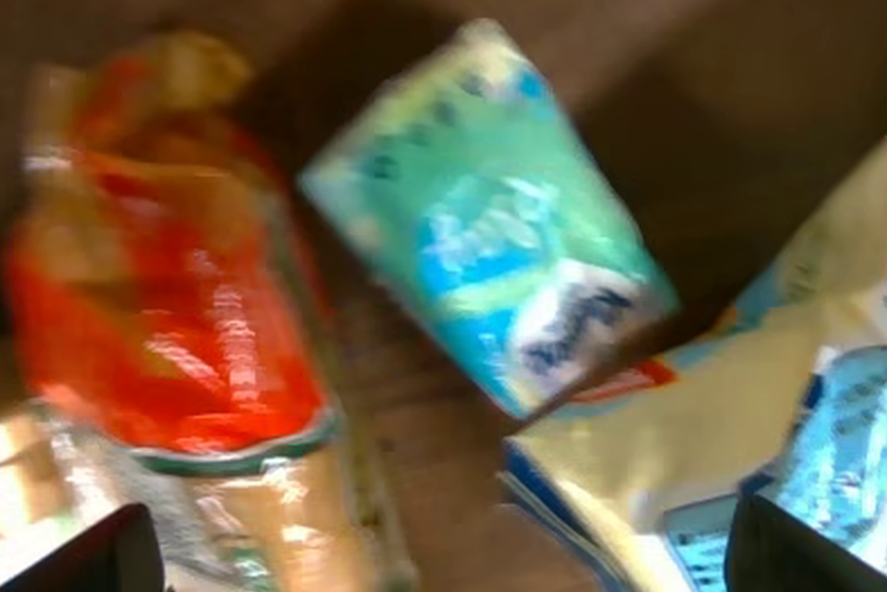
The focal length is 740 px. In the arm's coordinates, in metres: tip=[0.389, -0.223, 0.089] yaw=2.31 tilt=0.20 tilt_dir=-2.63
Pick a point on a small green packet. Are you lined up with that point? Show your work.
Small green packet: at (481, 245)
Where the gripper would land: (431, 352)
Offset right in the picture: about 0.010 m
Offset up in the picture: about 0.026 m
Picture right, in the arm's axes = (cos(yaw), sin(yaw)) = (cos(2.31), sin(2.31)) = (-0.674, 0.739)
Picture up, in the arm's axes = (-sin(yaw), cos(yaw)) = (-0.739, -0.674)
Move = offset right * picture right + offset up * picture up = 0.010 * (-0.674, 0.739) + 0.026 * (-0.739, -0.674) = (-0.026, -0.010) m
New position = tip + move = (0.389, -0.223) + (-0.026, -0.010) = (0.363, -0.233) m
Length of the move = sqrt((-0.026)^2 + (-0.010)^2) = 0.028 m
Lined up (within 0.02 m)? 0.028 >= 0.02, so no
